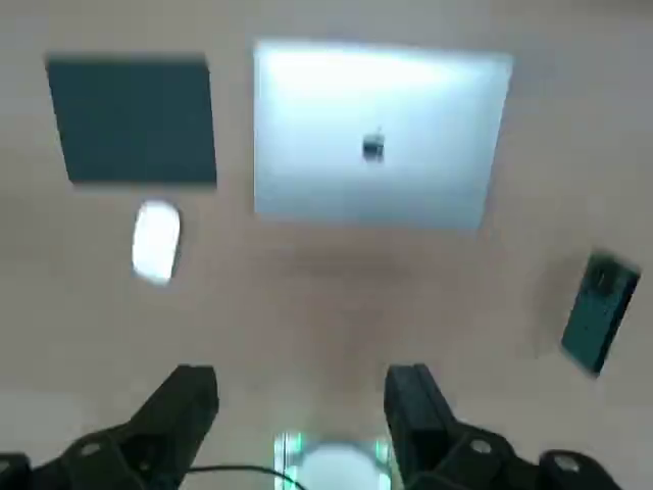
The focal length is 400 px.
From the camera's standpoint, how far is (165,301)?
600mm

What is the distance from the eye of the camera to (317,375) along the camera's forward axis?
2.072ft

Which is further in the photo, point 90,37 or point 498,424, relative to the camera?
point 498,424

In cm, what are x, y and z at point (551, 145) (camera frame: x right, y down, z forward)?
(28.2, -13.2, 49.9)

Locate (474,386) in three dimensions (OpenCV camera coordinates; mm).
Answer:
(232, 219, 626)

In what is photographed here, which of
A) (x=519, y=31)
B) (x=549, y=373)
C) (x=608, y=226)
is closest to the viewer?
(x=519, y=31)

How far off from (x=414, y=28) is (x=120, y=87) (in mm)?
373

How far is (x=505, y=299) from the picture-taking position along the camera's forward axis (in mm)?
573

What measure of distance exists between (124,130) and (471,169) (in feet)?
1.495

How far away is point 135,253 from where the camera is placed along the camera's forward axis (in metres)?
0.559

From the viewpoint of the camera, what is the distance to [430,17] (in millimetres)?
459

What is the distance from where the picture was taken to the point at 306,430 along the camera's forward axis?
670mm

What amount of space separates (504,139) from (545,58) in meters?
0.100

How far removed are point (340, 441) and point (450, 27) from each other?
642 millimetres

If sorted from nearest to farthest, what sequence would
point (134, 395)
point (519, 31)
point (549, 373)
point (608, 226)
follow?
point (519, 31), point (608, 226), point (549, 373), point (134, 395)

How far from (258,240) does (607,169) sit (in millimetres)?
472

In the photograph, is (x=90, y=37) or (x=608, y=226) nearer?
(x=90, y=37)

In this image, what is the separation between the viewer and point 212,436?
2.243 feet

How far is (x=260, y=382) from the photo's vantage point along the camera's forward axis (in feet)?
2.104

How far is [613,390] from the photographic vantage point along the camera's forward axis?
61.7 cm

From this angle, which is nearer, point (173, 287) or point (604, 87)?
point (604, 87)

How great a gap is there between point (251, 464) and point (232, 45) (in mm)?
674

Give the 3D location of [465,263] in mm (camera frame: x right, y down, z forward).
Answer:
(192, 21, 558)
